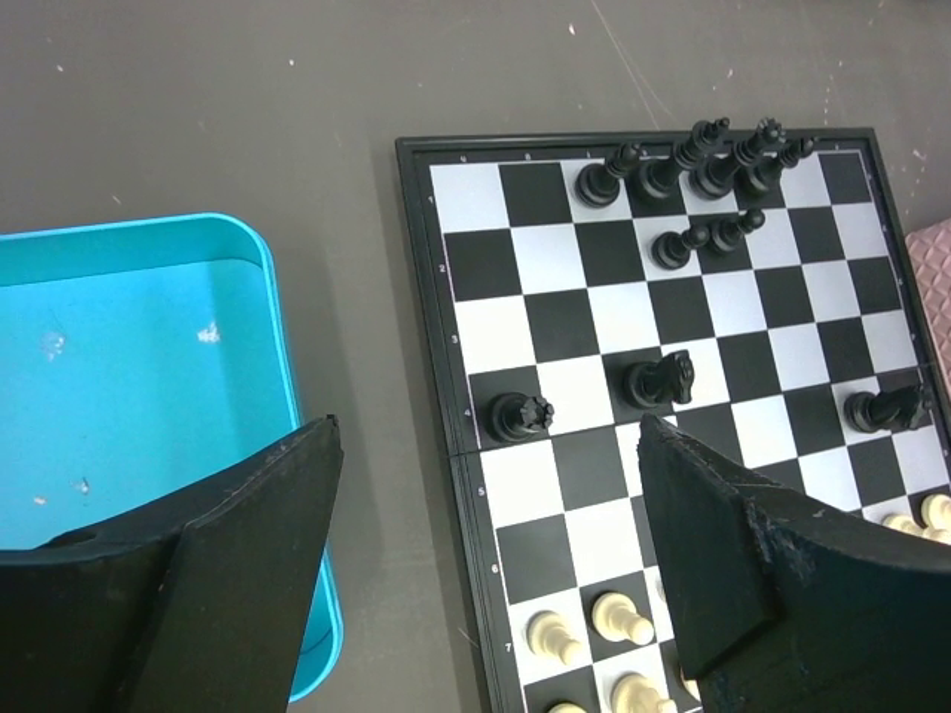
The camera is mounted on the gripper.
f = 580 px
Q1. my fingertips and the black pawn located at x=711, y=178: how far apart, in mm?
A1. I estimate 243 mm.

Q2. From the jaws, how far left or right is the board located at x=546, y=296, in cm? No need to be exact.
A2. I'd say 3 cm to the right.

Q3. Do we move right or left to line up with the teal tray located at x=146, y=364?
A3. Left, that's it.

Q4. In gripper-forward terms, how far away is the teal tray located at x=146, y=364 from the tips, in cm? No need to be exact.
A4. Around 8 cm to go.

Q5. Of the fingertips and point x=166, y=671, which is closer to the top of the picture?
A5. The fingertips are nearer the top of the picture than point x=166, y=671.

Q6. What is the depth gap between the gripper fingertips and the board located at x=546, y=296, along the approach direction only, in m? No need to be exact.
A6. I'd say 0.13 m.

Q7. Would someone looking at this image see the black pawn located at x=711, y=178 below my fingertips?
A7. No.

